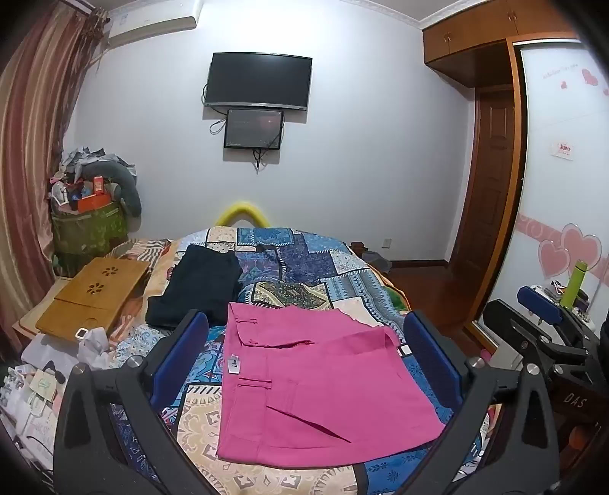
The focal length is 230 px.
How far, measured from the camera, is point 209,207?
5.473 ft

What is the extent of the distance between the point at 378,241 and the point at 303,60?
5.493 feet

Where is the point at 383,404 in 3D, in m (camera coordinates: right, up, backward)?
(0.114, -0.233, -0.270)

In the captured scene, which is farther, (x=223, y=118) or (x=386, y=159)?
(x=386, y=159)

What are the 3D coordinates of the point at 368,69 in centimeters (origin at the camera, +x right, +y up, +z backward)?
(51.8, 144.3, -147.0)

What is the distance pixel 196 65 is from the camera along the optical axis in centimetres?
122.2

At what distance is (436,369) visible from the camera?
0.252 feet

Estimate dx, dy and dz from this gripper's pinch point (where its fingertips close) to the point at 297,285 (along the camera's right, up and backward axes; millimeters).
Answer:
(-25, -97, -636)

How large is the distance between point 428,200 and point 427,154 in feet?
1.486

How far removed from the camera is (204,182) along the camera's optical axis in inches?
62.76

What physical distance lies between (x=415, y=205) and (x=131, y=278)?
2.220 metres

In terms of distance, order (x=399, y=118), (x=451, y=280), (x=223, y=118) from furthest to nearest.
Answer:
(x=451, y=280)
(x=399, y=118)
(x=223, y=118)

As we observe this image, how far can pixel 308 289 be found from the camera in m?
0.779

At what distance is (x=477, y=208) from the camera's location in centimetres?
184.2

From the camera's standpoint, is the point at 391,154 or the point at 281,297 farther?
the point at 391,154

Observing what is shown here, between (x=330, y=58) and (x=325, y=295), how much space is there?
1.751 m

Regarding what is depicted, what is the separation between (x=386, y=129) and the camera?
1701 millimetres

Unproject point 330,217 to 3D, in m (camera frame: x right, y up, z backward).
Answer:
(0.202, 0.225, -1.906)

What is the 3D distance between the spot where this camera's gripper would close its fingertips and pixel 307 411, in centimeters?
20.5

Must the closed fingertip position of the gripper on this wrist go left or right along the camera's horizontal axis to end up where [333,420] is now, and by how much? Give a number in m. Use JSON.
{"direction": "right", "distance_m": 0.035}

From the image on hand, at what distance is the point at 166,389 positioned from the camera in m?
0.064

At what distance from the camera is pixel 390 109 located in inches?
64.46

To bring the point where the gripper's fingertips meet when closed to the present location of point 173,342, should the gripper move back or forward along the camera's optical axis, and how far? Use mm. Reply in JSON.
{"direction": "back", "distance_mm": 50}

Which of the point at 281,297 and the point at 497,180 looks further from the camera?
the point at 497,180

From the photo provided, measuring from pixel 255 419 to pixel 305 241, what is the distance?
0.845 meters

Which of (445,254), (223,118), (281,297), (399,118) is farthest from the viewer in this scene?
(445,254)

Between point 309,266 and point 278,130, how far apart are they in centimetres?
107.6
